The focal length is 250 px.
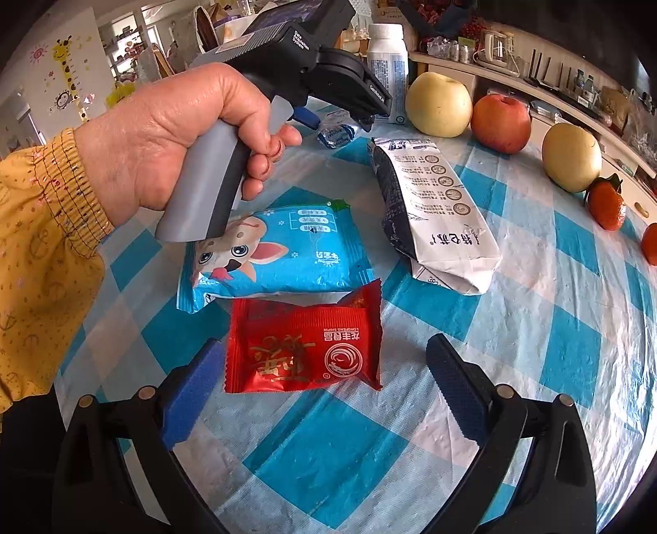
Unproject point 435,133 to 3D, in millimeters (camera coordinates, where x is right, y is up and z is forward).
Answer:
(123, 149, 230)

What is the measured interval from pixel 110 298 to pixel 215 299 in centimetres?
11.9

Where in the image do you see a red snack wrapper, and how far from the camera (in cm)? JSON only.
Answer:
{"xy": [304, 349], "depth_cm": 10.2}

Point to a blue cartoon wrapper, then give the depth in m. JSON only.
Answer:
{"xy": [279, 255], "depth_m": 0.129}

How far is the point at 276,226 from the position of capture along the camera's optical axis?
0.141m

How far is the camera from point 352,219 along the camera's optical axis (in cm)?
15.8

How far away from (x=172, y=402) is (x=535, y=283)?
0.199 meters

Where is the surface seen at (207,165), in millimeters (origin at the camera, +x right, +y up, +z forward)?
(-55, 48, 103)

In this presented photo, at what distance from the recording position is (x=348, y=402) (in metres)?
0.104

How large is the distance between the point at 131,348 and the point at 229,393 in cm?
8.8

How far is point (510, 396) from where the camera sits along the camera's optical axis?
0.058 m

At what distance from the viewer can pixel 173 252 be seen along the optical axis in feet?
0.583

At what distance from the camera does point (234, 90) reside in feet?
0.282

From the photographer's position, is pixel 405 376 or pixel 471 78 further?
pixel 471 78

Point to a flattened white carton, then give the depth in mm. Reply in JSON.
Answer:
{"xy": [435, 214], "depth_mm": 134}

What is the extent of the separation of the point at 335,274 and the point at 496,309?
9.6cm

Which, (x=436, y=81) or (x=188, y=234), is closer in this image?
(x=188, y=234)

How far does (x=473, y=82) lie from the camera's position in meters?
0.773

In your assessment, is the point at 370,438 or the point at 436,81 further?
the point at 436,81

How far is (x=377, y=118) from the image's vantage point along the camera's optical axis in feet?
0.892
